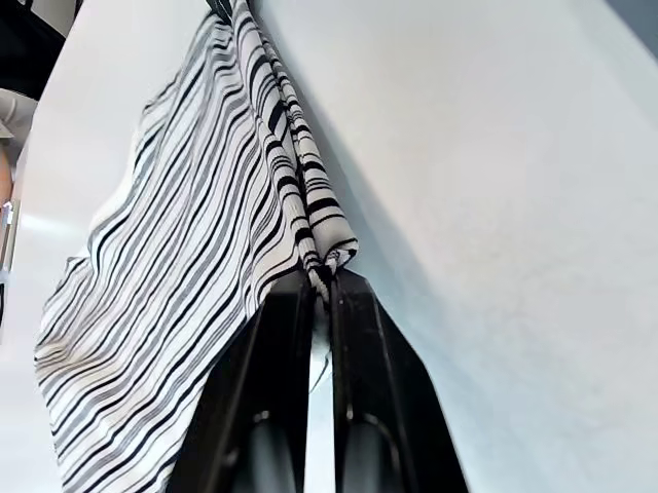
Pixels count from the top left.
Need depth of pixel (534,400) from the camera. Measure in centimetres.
Approx. 8.3 centimetres
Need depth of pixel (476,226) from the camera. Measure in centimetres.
Approx. 9.7 centimetres
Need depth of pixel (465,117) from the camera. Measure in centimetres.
Approx. 10.4 centimetres
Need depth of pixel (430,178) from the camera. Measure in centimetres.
Approx. 10.7 centimetres
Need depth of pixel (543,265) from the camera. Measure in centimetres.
Approx. 8.6 centimetres
